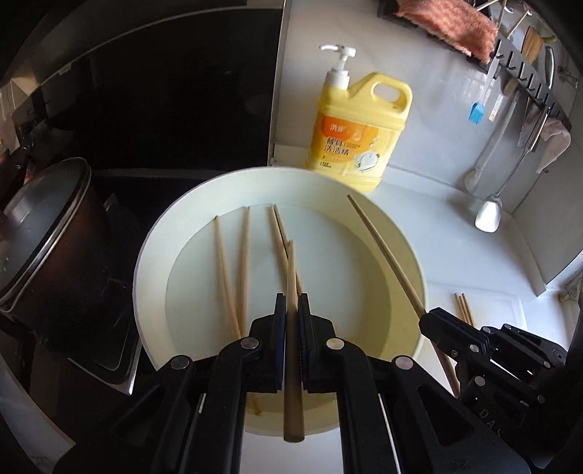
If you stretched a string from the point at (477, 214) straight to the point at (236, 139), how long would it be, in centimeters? 53.9 cm.
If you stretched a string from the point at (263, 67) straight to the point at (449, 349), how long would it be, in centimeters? 35.6 cm.
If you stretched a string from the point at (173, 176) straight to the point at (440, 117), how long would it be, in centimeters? 53.5 cm.
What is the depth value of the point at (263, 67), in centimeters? 22.9 cm.
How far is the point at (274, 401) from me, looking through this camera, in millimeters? 169 mm.
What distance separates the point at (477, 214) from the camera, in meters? 0.388 m.
